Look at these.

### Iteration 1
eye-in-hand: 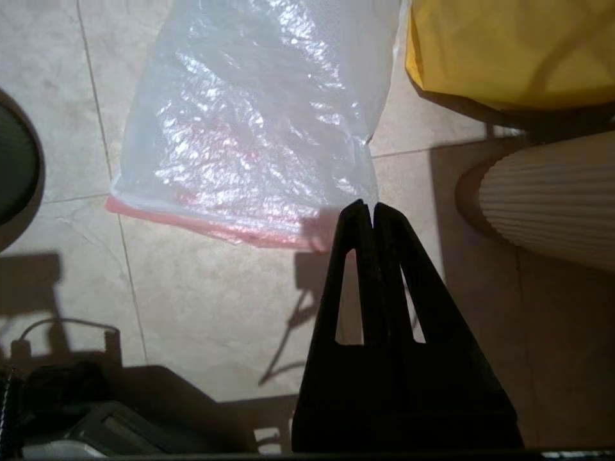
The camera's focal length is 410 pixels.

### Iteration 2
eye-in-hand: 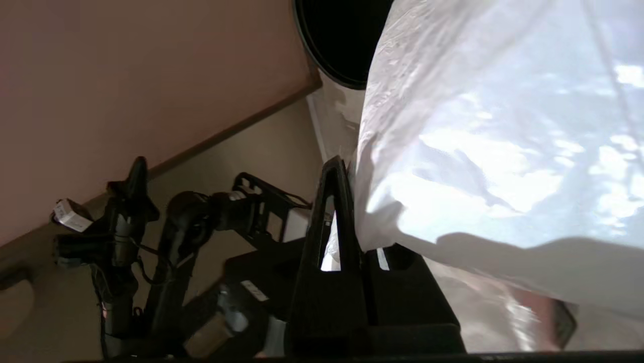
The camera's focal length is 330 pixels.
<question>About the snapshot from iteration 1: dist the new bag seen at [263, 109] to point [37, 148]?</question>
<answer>34.6 cm</answer>

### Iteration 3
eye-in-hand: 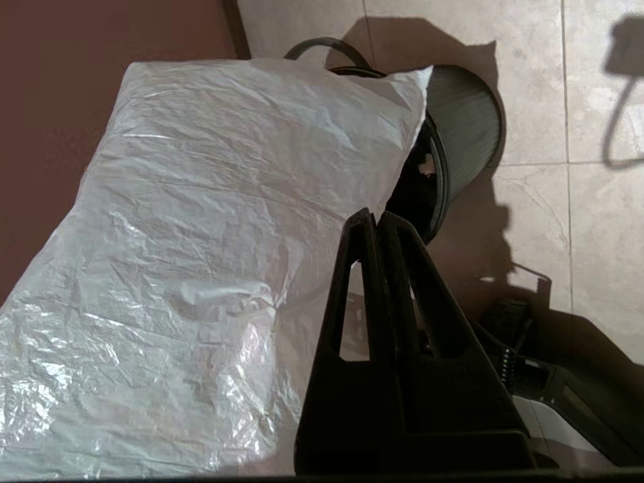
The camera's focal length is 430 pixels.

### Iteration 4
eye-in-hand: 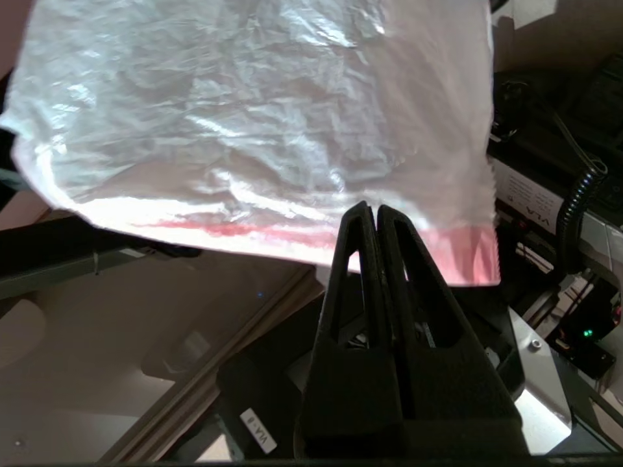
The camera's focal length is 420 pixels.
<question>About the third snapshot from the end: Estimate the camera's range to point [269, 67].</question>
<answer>92.7 cm</answer>
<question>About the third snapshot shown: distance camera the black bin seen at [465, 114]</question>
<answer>55.6 cm</answer>

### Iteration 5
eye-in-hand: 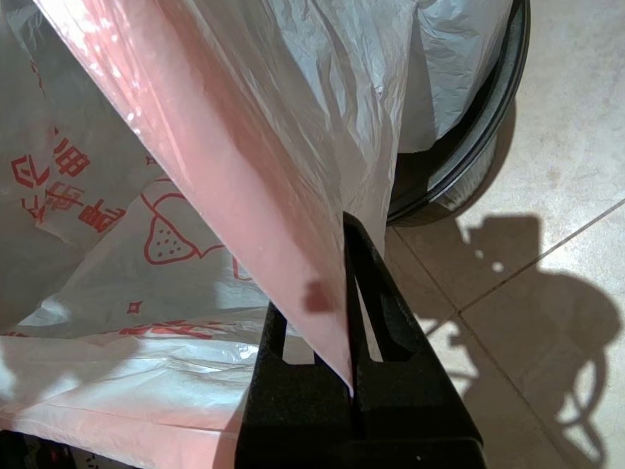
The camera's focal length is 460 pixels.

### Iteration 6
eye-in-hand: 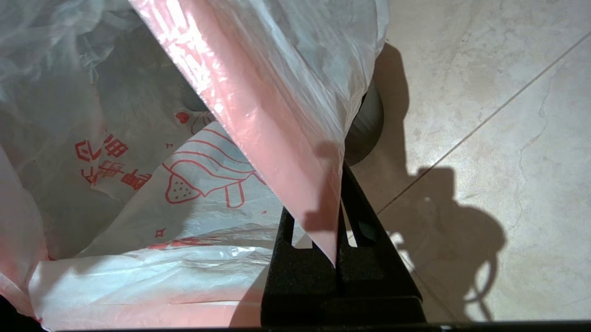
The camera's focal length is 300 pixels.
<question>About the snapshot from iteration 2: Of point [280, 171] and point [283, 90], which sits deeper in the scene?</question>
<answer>Point [280, 171]</answer>
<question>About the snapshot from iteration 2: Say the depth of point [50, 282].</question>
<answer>73.5 cm</answer>
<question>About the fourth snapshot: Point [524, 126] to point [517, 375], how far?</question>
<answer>27.7 cm</answer>
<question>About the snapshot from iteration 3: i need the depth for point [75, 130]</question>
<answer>69.8 cm</answer>
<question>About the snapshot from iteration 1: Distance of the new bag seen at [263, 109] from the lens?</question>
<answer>56.0 cm</answer>
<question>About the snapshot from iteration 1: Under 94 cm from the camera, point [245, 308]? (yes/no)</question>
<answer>Yes</answer>
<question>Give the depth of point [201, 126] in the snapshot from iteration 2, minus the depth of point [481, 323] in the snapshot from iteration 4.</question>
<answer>40.6 cm</answer>
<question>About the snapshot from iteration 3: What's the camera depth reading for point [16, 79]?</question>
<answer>63.9 cm</answer>
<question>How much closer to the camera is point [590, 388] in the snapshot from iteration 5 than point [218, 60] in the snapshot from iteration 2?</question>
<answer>34.5 cm</answer>
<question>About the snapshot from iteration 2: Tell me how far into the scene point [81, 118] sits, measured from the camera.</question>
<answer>65.7 cm</answer>
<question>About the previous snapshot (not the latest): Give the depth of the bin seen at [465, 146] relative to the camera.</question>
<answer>27.3 cm</answer>
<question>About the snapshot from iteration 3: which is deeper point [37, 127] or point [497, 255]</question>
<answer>Point [497, 255]</answer>
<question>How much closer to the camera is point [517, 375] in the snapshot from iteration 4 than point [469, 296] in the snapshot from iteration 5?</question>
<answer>13.1 cm</answer>
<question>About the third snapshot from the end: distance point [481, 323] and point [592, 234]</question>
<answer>15.4 cm</answer>
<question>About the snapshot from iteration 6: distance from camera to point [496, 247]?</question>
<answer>46.7 cm</answer>
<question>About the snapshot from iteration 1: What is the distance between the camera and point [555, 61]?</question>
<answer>43.1 cm</answer>
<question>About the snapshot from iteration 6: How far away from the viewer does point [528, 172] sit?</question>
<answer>45.8 cm</answer>
